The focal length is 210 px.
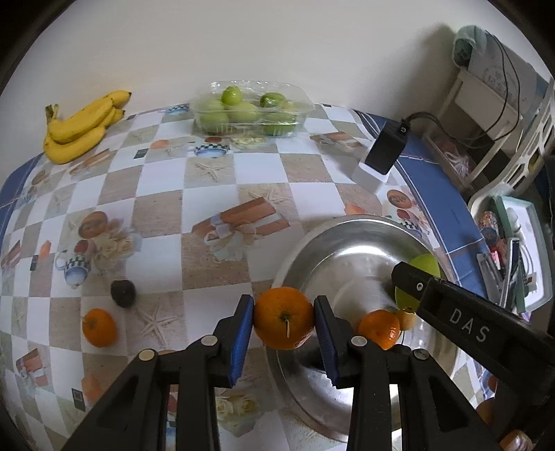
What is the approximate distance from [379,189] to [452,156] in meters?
0.393

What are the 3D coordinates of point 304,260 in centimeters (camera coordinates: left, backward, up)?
(-2.1, -19.3, -1.5)

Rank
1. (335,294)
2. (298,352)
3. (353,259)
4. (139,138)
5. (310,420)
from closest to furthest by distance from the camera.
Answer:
(310,420), (298,352), (335,294), (353,259), (139,138)

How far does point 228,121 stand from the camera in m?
0.267

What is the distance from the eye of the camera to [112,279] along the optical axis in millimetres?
169

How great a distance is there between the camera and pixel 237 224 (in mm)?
222

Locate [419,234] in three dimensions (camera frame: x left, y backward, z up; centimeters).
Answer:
(-20.2, -26.5, 1.4)

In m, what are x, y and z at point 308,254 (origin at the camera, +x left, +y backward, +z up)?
(-0.026, -0.196, -0.009)

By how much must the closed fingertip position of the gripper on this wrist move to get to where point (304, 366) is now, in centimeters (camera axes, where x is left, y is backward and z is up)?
(-2.0, -3.3, -7.2)

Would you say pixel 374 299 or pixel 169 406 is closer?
pixel 169 406

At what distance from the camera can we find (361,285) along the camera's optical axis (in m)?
0.213

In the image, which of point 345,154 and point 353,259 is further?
point 345,154

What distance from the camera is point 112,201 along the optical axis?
20.7 cm

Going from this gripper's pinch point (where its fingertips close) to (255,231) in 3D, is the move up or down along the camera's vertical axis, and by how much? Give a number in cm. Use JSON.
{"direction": "up", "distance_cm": 4.8}

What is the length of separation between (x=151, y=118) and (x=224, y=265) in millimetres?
345

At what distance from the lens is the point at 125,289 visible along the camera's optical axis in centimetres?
15.2

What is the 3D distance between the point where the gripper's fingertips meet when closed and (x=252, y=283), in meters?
0.071

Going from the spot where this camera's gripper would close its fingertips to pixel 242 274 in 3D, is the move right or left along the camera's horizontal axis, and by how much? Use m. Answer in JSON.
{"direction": "left", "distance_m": 0.036}

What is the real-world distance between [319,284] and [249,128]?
9.81 inches

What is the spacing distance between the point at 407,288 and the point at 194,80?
468 mm

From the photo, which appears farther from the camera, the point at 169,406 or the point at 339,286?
the point at 339,286

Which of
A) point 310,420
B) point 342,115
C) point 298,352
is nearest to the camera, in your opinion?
point 310,420

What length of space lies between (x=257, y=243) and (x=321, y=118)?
311mm

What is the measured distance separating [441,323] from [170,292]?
0.204 metres

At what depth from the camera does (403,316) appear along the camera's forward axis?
182 mm

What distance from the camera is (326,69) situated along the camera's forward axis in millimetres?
331

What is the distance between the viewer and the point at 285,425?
137mm
